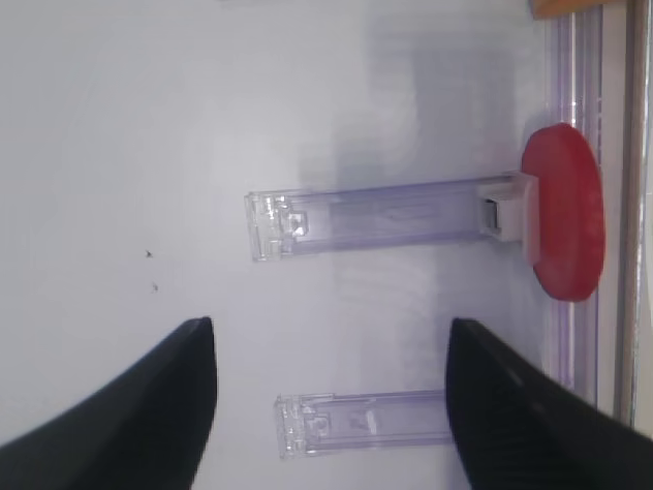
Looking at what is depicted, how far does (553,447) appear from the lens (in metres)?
0.07

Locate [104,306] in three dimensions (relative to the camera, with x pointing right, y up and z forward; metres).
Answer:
(-0.131, -0.036, 0.304)

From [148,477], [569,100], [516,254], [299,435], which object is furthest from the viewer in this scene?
[299,435]

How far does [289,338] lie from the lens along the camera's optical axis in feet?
1.00

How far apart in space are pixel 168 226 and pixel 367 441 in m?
0.18

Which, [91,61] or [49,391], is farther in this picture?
[49,391]

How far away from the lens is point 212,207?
0.934ft

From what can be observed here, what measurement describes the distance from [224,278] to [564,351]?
20.1cm

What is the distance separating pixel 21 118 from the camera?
0.28 metres

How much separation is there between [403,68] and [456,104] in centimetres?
3.4

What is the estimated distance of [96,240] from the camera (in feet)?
0.96

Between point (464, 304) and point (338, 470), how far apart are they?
0.13 meters

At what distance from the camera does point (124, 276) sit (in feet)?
0.98

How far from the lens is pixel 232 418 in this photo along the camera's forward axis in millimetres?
320

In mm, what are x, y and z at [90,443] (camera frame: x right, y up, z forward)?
(-32, -27, 70)

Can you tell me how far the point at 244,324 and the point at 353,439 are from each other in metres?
0.10

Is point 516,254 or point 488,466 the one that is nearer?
point 488,466

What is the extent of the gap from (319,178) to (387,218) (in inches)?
1.74

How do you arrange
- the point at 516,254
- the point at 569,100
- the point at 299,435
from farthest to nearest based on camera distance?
the point at 299,435 > the point at 516,254 > the point at 569,100

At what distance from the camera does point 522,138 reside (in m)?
0.27

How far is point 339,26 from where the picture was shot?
0.841 feet

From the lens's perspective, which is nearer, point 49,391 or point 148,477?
point 148,477

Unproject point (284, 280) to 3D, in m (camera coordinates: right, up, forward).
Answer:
(-0.024, -0.021, 0.294)
